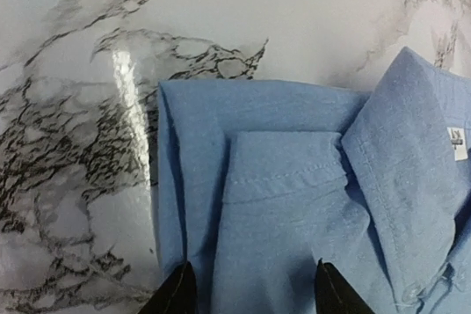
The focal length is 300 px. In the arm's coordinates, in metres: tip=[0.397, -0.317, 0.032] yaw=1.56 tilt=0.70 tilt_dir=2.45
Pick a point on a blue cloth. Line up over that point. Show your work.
Blue cloth: pixel (285, 175)
Where the gripper would land: (250, 275)
Gap right in the image ≈ 0.016 m
Gap up in the image ≈ 0.036 m
Image right, in the arm's axes = (cos(yaw), sin(yaw)) = (cos(1.56), sin(1.56)) = (0.011, 1.000)
Image up, in the arm's axes = (-sin(yaw), cos(yaw)) = (-1.000, 0.011)
Move = gap right * image right + gap up * image up = 0.016 * (0.011, 1.000) + 0.036 * (-1.000, 0.011) = (-0.036, 0.016) m
Goal = tip + move = (0.397, -0.317) + (-0.036, 0.016) = (0.361, -0.301) m
Length of the move = sqrt((-0.036)^2 + 0.016^2) = 0.039 m
Lined up to begin with (within 0.02 m)? 0.039 >= 0.02, so no
